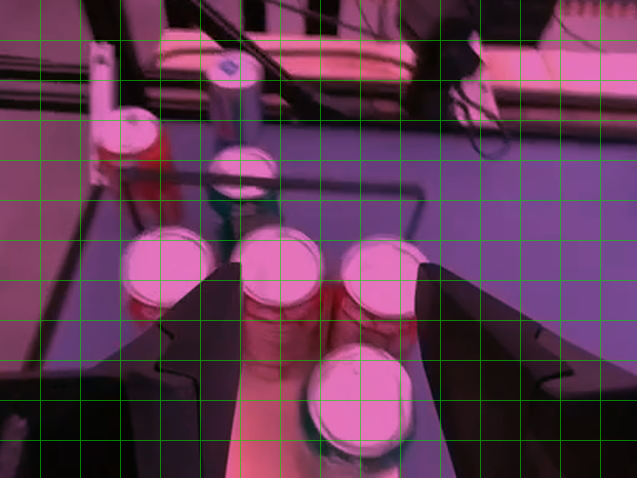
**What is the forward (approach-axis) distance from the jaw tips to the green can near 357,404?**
107 mm

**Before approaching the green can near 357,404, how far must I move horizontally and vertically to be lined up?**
right: 24 mm, down: 130 mm

